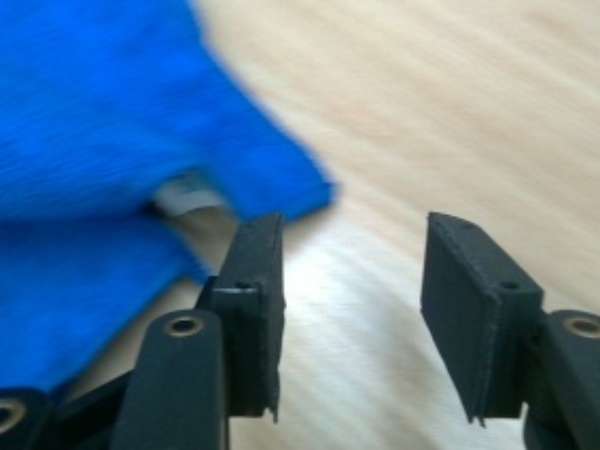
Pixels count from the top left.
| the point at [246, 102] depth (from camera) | 17 centimeters. |
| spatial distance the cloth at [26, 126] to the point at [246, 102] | 7 centimeters. |
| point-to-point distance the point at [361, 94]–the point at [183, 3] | 8 centimeters. |
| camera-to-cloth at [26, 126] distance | 14 centimeters. |
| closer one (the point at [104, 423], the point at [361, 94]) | The point at [104, 423]. |
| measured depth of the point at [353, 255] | 14 centimeters. |
